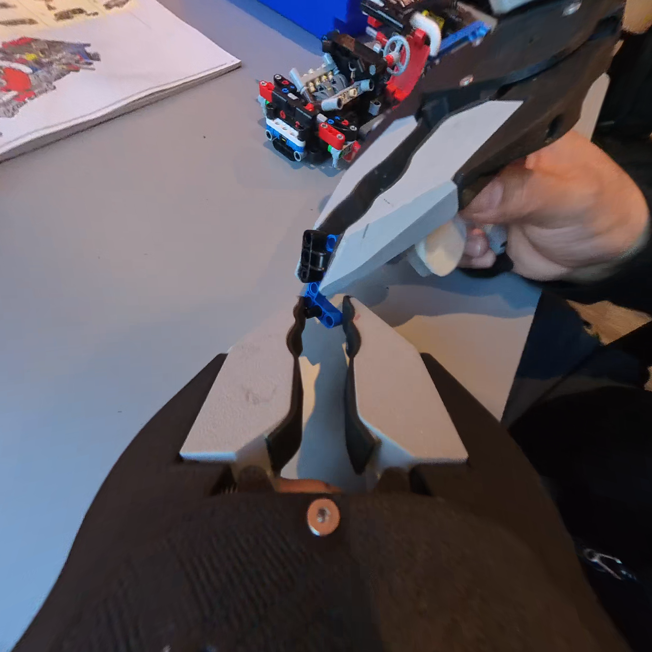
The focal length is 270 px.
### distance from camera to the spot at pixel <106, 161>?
Its depth is about 20.1 centimeters.

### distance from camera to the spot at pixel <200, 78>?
Its depth is about 24.7 centimeters.

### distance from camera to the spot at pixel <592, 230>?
Its depth is about 14.4 centimeters.

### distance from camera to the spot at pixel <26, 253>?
Its depth is about 16.6 centimeters.

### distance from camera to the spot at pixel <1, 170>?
Its depth is about 18.6 centimeters.

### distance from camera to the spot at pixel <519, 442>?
Its depth is about 24.7 centimeters.

